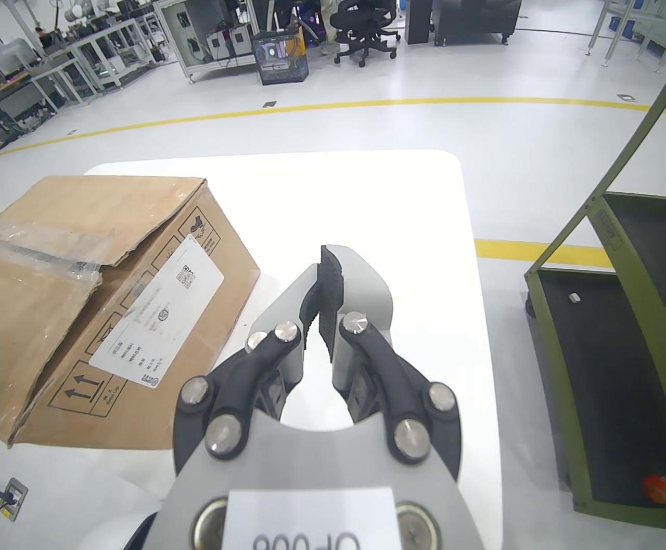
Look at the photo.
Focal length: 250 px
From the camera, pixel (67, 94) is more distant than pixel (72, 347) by 3187 millimeters.
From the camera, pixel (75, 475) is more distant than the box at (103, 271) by 60 millimeters.
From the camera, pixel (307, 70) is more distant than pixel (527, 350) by 1647 millimeters.
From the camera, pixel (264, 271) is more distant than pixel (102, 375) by 193 millimeters.
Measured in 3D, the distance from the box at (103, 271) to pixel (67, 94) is 5466 millimeters.
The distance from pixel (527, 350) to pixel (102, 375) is 1054 millimeters.
